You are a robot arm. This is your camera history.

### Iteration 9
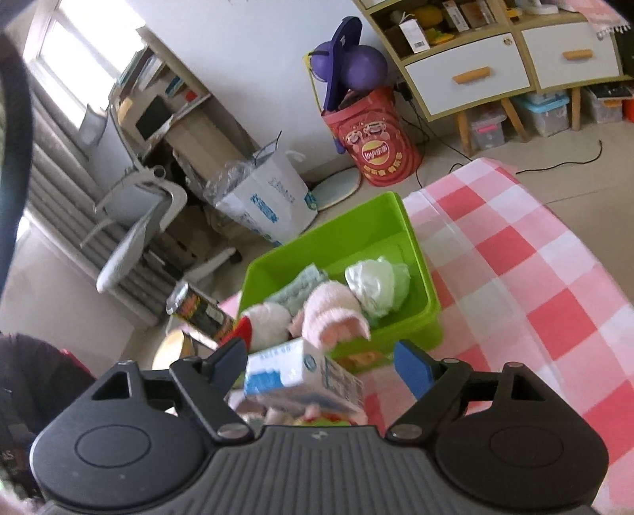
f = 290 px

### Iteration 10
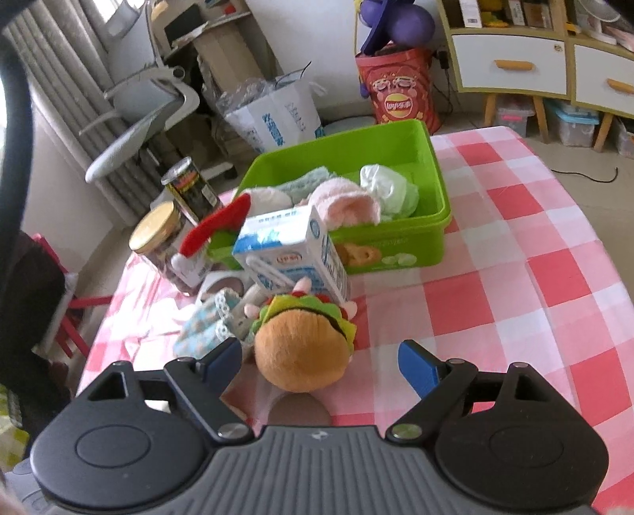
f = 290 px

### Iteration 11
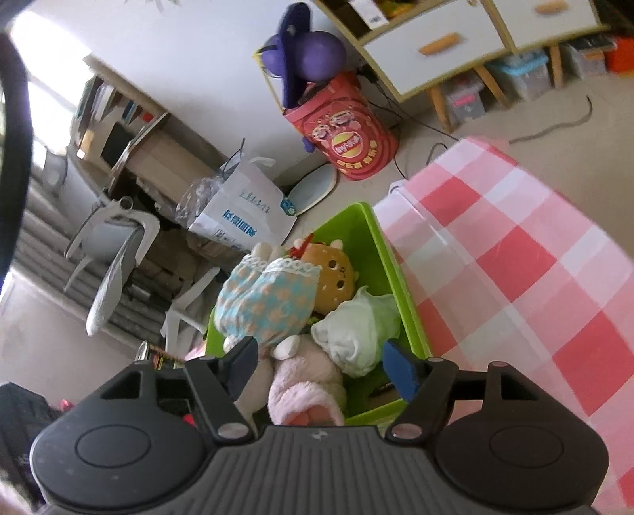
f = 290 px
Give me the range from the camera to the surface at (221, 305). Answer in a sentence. Measured from the camera, the surface at (221, 305) is 0.243 m away.
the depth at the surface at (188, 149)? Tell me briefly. The surface at (188, 149) sits 1.250 m from the camera.
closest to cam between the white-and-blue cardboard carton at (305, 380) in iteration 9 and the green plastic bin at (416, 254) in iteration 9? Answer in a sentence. Looking at the white-and-blue cardboard carton at (305, 380) in iteration 9 and the green plastic bin at (416, 254) in iteration 9, what sits nearer the lens is the white-and-blue cardboard carton.
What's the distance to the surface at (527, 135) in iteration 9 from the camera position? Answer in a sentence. From the lens, the surface at (527, 135) in iteration 9 is about 0.733 m away.
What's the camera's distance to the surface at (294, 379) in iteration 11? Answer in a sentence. The depth at the surface at (294, 379) in iteration 11 is 0.205 m.
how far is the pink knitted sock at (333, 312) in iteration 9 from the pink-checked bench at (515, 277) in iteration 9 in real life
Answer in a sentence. The pink-checked bench at (515, 277) in iteration 9 and the pink knitted sock at (333, 312) in iteration 9 sit about 0.188 m from each other.
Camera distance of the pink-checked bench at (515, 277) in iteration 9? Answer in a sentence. The pink-checked bench at (515, 277) in iteration 9 lies at roughly 0.250 m from the camera.
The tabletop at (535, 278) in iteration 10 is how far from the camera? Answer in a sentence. The camera sees the tabletop at (535, 278) in iteration 10 at a depth of 0.214 m.
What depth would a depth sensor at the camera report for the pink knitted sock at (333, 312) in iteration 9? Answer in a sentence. The pink knitted sock at (333, 312) in iteration 9 sits 0.250 m from the camera.
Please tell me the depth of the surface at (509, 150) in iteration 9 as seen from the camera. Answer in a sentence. From the lens, the surface at (509, 150) in iteration 9 is about 0.761 m away.
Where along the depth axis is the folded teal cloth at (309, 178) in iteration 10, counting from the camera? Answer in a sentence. The folded teal cloth at (309, 178) in iteration 10 sits 0.347 m from the camera.
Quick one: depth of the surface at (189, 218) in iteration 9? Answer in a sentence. From the look of it, the surface at (189, 218) in iteration 9 is 1.703 m from the camera.
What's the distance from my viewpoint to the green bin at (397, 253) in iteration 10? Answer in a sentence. Relative to the camera, the green bin at (397, 253) in iteration 10 sits at a depth of 0.260 m.
